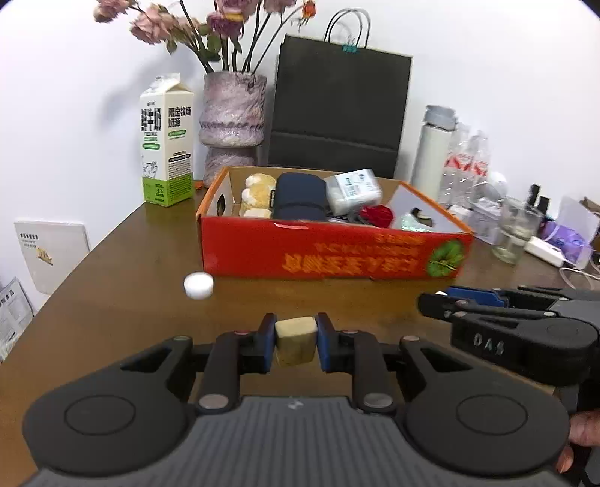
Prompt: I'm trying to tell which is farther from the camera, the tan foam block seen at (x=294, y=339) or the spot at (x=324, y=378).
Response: The spot at (x=324, y=378).

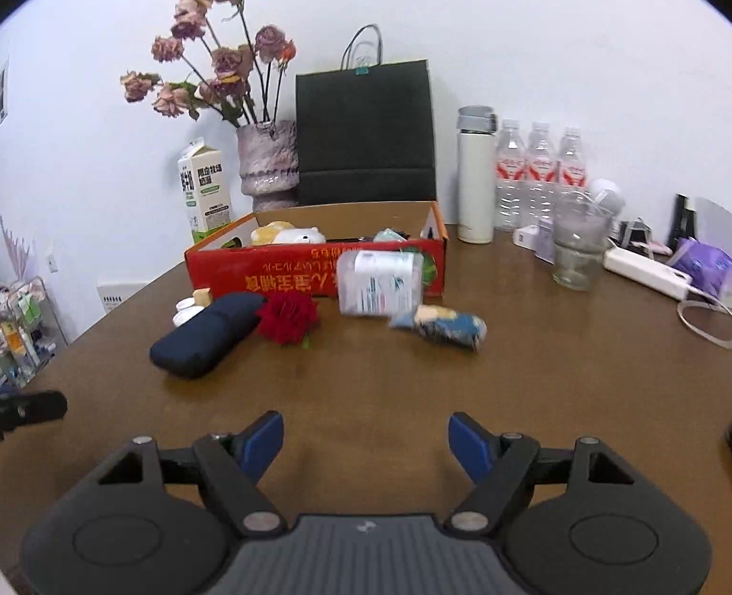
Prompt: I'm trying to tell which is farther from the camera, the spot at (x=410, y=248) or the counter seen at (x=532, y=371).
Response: The spot at (x=410, y=248).

